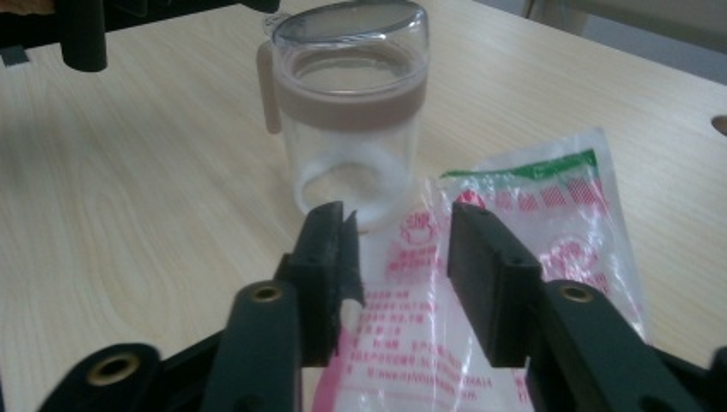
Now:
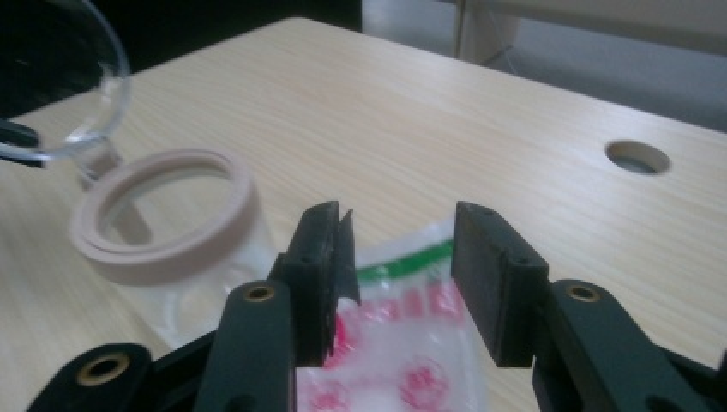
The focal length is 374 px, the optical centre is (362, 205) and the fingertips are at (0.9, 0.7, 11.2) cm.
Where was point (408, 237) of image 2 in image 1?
[542, 148]
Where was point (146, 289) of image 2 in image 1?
[319, 131]
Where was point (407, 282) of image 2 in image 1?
[541, 184]
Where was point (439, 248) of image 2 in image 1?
[574, 158]
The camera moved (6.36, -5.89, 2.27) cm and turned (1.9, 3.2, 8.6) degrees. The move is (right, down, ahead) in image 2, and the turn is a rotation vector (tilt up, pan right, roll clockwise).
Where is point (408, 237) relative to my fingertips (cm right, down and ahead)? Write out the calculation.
Same point in image 1: (542, 148)
Lens distortion: small
Without the rotation = (542, 148) rotated by (-1.9, -3.2, -8.6) degrees = (507, 138)
Disparity in x = 507 - 408 = 99 px
Pixels from centre = 507 - 362 = 145 px
Depth = (focal length · move right - pixels from centre · move ahead) / disparity = (374 · 6.36 - 145 · 2.27) / 99 = (2378.64 - 329.15) / 99 = 2049.49 / 99 = 20.7 cm
Right of the camera = (x - centre x) · depth / focal length = (408 - 362) · 20.7 / 374 = 2.5 cm
Down from the camera = (y - centre y) · depth / focal length = (237 - 205) · 20.7 / 374 = 1.8 cm
Offset = (right, down, depth) - fingertips = (2.5, 1.8, 20.7) - (0.9, 0.7, 11.2) = (1.6, 1.1, 9.5) cm
If I closed now, would that point be between the fingertips? no
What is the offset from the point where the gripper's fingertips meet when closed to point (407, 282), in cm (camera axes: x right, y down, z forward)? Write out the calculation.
Same point in image 1: (541, 184)
Lens distortion: small
Without the rotation = (541, 184) rotated by (-1.9, -3.2, -8.6) degrees = (512, 172)
Disparity in y = 172 - 282 = -110 px
Pixels from centre = 172 - 205 = -33 px
Depth = (focal length · move down - pixels from centre · move ahead) / disparity = (374 · (-5.89) - (-33) · 2.27) / (-110) = (-2202.86 - (-74.91)) / (-110) = -2127.95 / (-110) = 19.3 cm
Right of the camera = (x - centre x) · depth / focal length = (407 - 362) · 19.3 / 374 = 2.3 cm
Down from the camera = (y - centre y) · depth / focal length = (282 - 205) · 19.3 / 374 = 4.0 cm
Offset = (right, down, depth) - fingertips = (2.3, 4.0, 19.3) - (0.9, 0.7, 11.2) = (1.4, 3.3, 8.1) cm
If I closed now, would that point be between the fingertips? no
